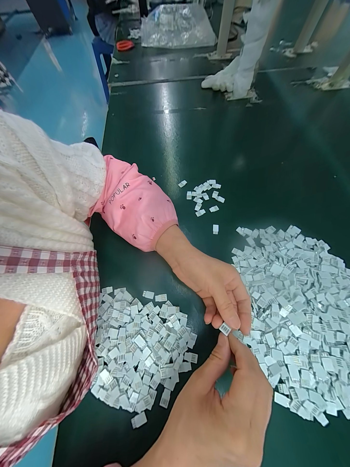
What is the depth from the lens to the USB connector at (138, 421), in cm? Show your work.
Edge pixels: (131, 424), (146, 416)
Physical size across the view ≈ 2.3 cm
Apparent size = √((146 - 131)² + (424 - 416)²) = 17 px
Focal length ≈ 150 px
Distance = focal length × physical size / apparent size = 150 × 2.3 / 17 = 20.3 cm
